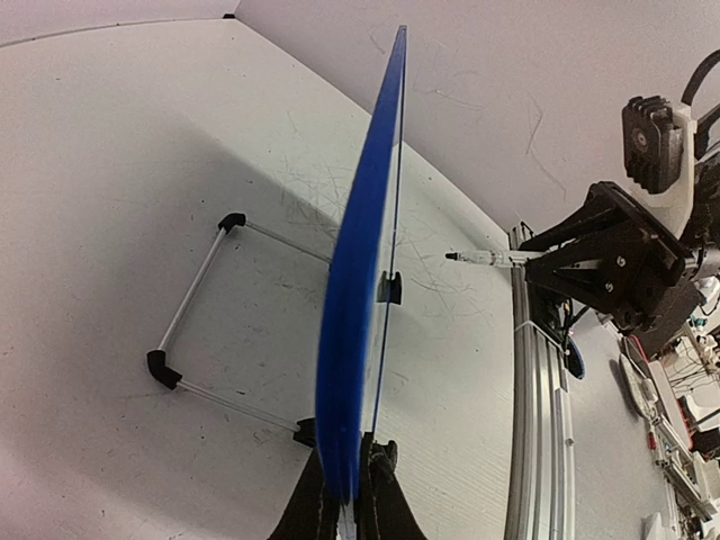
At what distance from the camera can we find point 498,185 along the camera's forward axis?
696 mm

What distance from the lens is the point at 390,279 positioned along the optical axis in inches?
15.36

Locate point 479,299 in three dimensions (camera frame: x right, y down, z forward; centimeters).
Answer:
(16.8, 4.8, 47.6)

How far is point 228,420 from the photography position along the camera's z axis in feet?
0.691

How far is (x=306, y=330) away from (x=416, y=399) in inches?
4.41

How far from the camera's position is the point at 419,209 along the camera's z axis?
21.02 inches

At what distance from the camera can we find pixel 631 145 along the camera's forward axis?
7.17 inches

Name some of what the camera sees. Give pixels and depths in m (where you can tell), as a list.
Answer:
- wire stand [192,288]
- whiteboard [360,282]: 0.045 m

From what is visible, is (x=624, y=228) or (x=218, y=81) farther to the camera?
(x=218, y=81)

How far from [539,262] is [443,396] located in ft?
0.560

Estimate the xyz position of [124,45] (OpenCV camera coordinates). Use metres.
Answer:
(-0.293, -0.282, 0.382)

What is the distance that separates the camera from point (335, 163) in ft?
1.571

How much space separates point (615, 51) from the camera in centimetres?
49.1

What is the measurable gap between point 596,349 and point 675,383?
559 millimetres

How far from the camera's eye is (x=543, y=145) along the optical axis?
24.76 inches

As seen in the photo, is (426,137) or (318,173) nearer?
(318,173)

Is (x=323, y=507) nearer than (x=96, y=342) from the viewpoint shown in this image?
Yes

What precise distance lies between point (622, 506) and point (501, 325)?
34.5 centimetres
